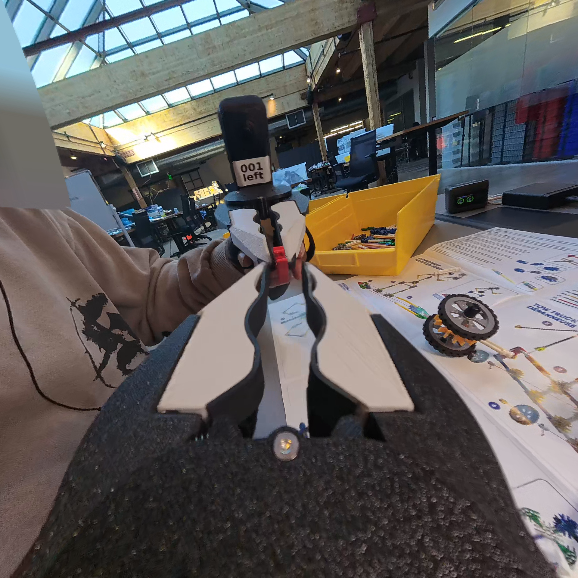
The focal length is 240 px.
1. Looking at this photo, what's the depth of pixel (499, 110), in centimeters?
399.0 centimeters
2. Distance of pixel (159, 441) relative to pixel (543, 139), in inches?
219.3 inches
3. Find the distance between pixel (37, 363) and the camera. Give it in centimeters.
19.6 centimeters
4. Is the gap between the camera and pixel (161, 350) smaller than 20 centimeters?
yes
